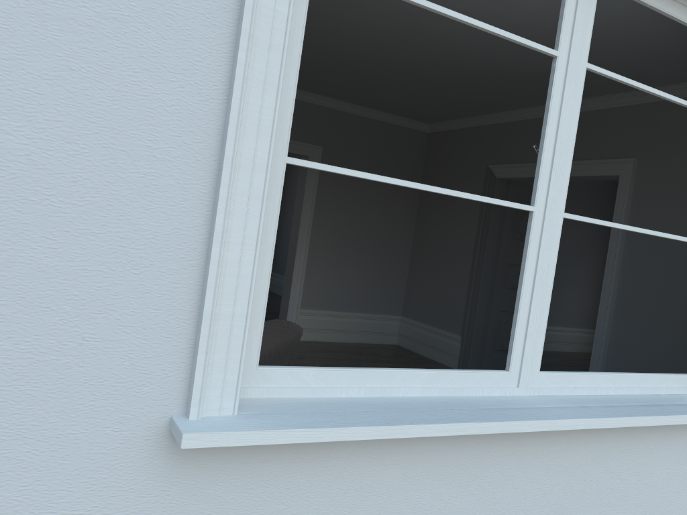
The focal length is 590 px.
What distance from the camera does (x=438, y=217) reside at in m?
6.99

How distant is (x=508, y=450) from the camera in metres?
2.00

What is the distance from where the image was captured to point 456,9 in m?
3.67

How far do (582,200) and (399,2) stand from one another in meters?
6.00

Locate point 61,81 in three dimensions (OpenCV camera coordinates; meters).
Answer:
(-0.60, -0.37, 1.27)

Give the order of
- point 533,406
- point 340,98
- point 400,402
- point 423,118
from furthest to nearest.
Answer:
point 423,118, point 340,98, point 533,406, point 400,402

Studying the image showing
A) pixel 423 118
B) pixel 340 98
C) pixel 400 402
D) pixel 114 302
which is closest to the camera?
pixel 114 302

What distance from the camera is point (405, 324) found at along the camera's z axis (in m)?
7.29

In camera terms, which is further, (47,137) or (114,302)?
(114,302)

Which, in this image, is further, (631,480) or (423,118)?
(423,118)

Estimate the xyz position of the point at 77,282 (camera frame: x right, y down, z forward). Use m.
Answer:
(-0.59, 0.06, 1.32)

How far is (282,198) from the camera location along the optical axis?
11261 mm

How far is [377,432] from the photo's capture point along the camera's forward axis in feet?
5.23

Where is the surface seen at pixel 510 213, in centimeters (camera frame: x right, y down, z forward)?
(177, -42, 628)

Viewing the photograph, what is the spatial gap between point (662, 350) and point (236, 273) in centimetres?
402

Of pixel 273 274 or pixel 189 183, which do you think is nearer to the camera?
pixel 189 183

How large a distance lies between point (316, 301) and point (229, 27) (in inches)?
218

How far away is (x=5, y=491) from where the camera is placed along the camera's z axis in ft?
4.25

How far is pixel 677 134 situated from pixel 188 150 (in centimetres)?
429

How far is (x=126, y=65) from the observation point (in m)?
1.33

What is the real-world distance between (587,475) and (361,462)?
3.28 ft

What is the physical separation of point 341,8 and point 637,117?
261cm

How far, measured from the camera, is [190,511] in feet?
4.91
